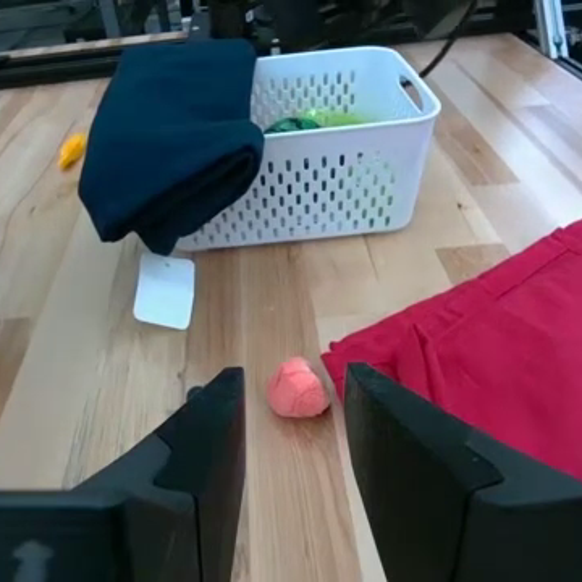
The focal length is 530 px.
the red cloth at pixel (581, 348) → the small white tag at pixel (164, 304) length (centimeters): 23
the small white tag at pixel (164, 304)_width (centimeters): 3
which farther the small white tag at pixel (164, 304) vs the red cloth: small white tag
